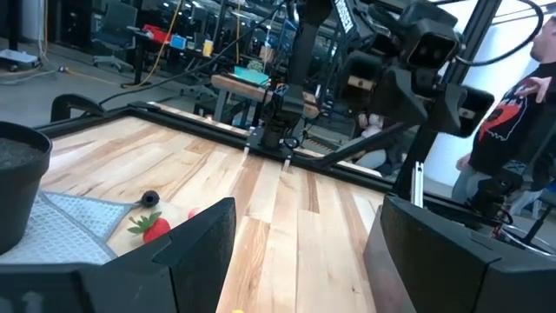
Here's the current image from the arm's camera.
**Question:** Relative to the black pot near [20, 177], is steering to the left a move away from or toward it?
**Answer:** Toward.

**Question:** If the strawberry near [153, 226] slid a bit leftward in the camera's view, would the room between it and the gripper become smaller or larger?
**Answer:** Larger.

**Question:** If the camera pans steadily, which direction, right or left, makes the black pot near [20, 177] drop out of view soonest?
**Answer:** Right.

